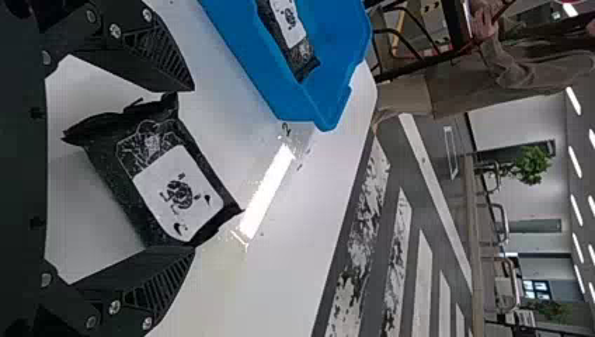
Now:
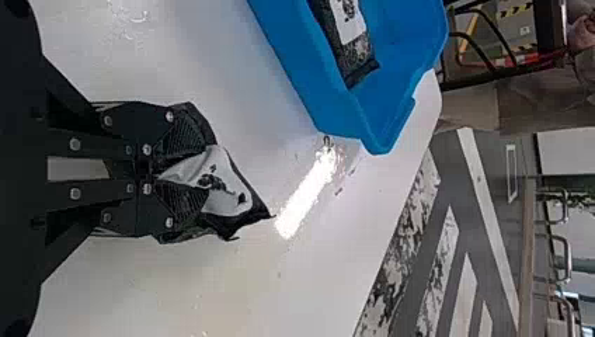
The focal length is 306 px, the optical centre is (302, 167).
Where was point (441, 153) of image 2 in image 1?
[388, 141]
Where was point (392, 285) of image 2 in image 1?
[358, 267]
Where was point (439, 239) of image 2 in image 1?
[395, 219]
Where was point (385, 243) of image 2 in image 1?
[342, 209]
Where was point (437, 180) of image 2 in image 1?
[387, 165]
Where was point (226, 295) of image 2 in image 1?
[223, 249]
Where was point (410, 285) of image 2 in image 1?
[374, 265]
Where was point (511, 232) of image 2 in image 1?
[456, 205]
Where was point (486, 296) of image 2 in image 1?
[442, 266]
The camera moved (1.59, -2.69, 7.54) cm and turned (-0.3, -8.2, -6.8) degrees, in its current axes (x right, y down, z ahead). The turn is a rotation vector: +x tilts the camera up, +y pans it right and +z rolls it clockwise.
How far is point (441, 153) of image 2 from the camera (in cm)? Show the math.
In image 1: (388, 141)
Lens distortion: small
Corrected for the turn = (388, 141) rotated by (0.3, 8.2, 6.8) degrees = (440, 152)
Parallax in x = 440 - 441 = -1 px, too small to triangulate
Depth by eye: about 290.0 cm
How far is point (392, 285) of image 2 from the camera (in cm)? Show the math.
In image 1: (358, 267)
Lens distortion: small
Corrected for the turn = (358, 267) rotated by (0.3, 8.2, 6.8) degrees = (392, 277)
Parallax in y = 277 - 285 = -8 px, too small to triangulate
Depth by eye: about 201.7 cm
